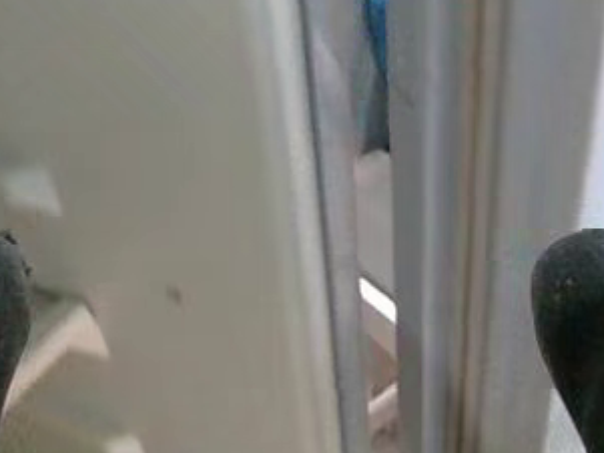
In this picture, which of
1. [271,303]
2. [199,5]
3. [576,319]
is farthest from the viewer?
[271,303]

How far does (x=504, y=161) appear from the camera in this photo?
172 mm

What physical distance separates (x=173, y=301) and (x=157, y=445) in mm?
82

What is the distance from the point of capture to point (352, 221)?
0.627 feet

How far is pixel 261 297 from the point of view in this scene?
0.21 m

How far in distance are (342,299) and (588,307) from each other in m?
0.12

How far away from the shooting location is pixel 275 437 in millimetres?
253

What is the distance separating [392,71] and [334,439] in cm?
12.3

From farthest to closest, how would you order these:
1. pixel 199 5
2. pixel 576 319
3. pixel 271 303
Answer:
1. pixel 271 303
2. pixel 199 5
3. pixel 576 319

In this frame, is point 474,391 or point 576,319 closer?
point 576,319

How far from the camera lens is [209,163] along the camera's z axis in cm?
19.1

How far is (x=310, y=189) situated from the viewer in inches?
7.32

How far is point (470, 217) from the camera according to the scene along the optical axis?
7.22 inches

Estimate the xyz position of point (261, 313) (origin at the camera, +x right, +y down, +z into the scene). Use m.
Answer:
(-0.011, 0.023, 0.217)

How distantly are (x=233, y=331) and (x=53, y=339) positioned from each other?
64 millimetres

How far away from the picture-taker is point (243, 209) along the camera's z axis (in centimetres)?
19.6

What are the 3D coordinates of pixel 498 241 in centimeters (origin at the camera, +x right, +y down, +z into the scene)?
(4.3, 0.3, 18.4)

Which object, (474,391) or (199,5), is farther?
(474,391)

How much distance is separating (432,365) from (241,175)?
0.238ft

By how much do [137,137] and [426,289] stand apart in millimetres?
79

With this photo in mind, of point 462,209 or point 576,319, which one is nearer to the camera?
point 576,319

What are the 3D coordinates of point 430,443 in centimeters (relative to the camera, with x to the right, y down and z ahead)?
(3.6, 6.2, 23.5)

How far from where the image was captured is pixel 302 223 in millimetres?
193
